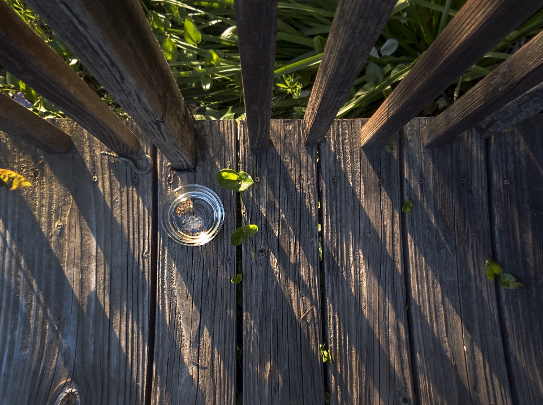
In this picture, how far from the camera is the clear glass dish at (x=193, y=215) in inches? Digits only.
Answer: 26.9
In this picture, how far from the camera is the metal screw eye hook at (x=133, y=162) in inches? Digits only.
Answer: 26.7
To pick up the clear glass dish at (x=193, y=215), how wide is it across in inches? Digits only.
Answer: 4.1
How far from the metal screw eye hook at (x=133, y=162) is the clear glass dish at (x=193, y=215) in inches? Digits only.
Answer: 5.2
